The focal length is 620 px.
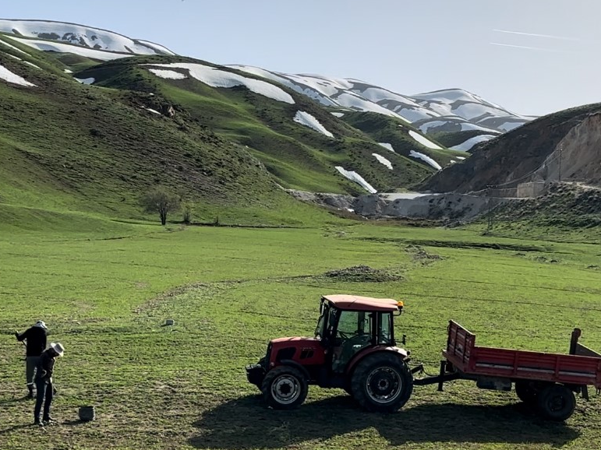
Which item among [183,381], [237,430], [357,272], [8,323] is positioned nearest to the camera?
[237,430]

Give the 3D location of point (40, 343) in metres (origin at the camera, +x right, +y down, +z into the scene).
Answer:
(-5.89, 2.70, 13.81)

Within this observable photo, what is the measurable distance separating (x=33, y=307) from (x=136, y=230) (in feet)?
141

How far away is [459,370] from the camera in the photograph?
46.6 ft

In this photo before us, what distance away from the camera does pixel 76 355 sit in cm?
1748

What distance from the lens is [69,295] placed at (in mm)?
27365

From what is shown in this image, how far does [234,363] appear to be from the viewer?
17.3 meters

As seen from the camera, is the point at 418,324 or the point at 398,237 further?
the point at 398,237

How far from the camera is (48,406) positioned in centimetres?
1211

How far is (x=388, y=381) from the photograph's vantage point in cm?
1371

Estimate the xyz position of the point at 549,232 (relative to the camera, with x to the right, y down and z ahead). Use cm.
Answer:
(3183, 97, 8018)

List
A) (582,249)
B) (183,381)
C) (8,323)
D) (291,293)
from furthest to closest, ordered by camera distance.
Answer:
(582,249) → (291,293) → (8,323) → (183,381)

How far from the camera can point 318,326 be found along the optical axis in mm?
14324

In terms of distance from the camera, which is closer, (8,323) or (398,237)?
(8,323)

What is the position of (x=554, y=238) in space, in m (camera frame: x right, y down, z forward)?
(30.68, 1.67, 75.88)

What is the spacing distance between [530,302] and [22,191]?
63569 mm

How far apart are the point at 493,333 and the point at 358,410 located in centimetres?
1097

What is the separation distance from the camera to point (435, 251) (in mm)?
60733

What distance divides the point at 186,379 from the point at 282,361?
3252 mm

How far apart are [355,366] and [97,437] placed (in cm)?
554

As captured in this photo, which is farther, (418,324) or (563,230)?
(563,230)

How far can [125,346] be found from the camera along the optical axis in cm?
1865

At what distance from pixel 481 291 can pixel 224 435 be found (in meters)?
25.1
